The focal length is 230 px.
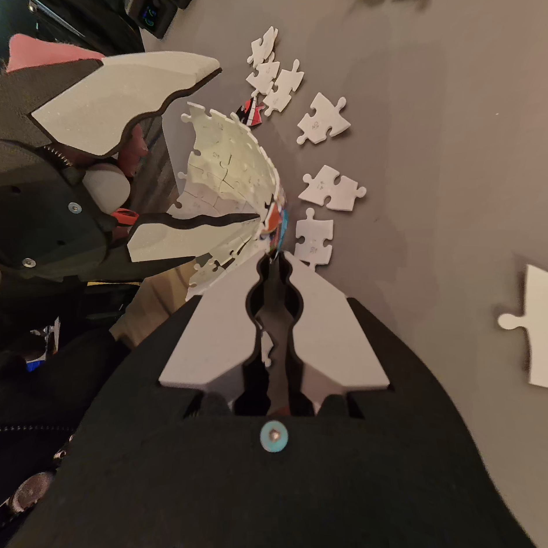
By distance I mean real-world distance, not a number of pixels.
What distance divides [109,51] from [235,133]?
172.8 centimetres

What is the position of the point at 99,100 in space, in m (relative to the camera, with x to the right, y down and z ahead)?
(-0.084, -0.083, 0.113)

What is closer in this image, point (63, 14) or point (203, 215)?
point (203, 215)

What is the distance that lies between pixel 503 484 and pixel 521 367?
43 millimetres

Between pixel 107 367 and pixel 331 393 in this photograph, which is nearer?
pixel 331 393

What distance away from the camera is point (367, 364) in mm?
69

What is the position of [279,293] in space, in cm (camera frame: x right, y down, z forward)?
(0.4, 1.4, 16.7)

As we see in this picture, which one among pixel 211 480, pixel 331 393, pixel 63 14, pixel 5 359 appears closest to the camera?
pixel 211 480

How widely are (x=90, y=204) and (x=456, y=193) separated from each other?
18.9 centimetres

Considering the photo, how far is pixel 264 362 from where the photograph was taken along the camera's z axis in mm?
168

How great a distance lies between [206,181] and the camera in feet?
0.654

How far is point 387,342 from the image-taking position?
0.251 ft

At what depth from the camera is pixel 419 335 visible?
107 millimetres

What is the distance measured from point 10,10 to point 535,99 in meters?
3.821

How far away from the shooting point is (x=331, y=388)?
0.212 ft

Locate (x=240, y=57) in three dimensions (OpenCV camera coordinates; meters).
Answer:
(-0.032, -0.210, 0.228)

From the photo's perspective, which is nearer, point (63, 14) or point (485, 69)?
point (485, 69)

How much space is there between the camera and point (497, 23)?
99mm

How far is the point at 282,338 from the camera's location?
0.162 metres

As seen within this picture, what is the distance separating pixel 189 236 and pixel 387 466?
0.501ft

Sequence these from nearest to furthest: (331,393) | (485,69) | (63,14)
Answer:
1. (331,393)
2. (485,69)
3. (63,14)

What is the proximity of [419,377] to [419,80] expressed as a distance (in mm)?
139

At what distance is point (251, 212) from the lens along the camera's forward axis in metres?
0.191
